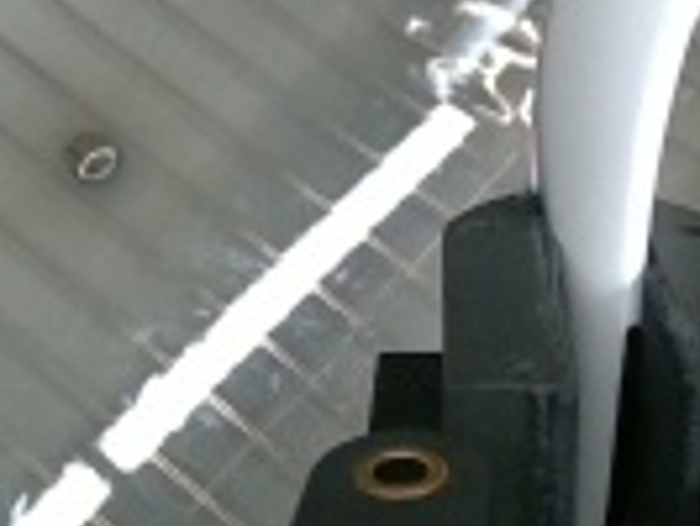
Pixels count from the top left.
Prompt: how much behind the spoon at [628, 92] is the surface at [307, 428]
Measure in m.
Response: Close to 0.060m.

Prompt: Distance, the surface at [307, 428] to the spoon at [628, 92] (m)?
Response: I get 0.075m.

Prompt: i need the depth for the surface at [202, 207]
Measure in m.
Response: 0.165m or so.

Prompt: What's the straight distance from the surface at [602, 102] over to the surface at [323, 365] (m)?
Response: About 0.072m, straight-line.

